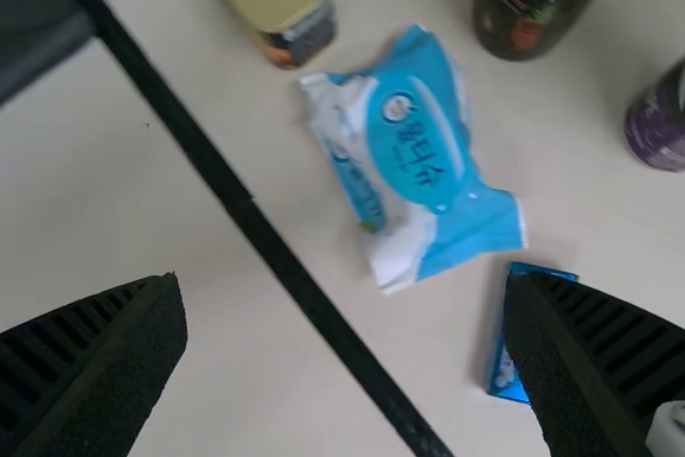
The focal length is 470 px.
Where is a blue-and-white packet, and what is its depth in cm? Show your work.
Location: (391, 120)
Edge pixels: (373, 67), (456, 264)
Apparent size = √((456 - 373)² + (264 - 67)²) = 214 px
Physical size ≈ 12.1 cm
Depth = focal length × physical size / apparent size = 470 × 12.1 / 214 = 26.6 cm
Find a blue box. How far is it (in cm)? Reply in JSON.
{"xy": [504, 383], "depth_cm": 26.9}
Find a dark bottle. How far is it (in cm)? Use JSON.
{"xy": [525, 10], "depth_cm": 24.9}
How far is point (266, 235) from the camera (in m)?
0.292
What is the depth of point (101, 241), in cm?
29.5
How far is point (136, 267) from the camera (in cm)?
29.2
